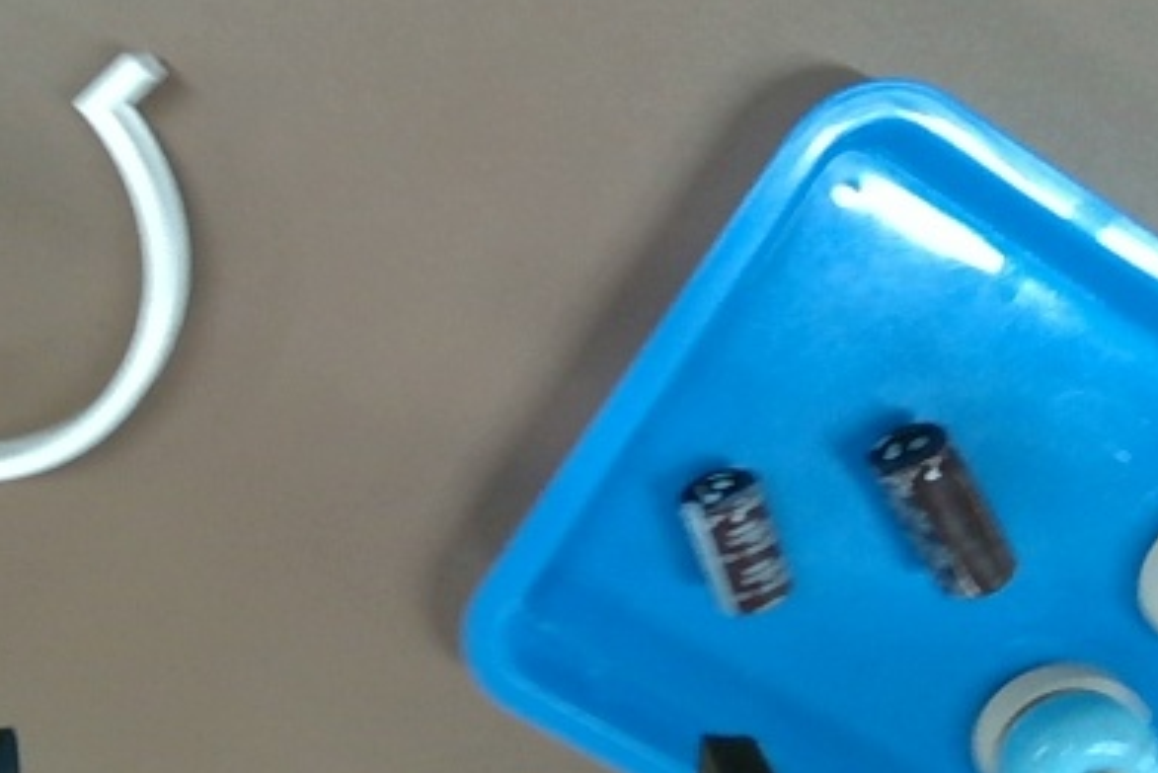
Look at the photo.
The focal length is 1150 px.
The capacitor seen at <733, 537> has a width of three centimetres.
From one end to the other, the capacitor seen at <733, 537> is roughly five centimetres.
From the viewpoint of this photo, the capacitor seen at <733, 537> is forty-one centimetres away.
Looking through the camera, the tray seen at <599, 635> is about forty-five centimetres away.
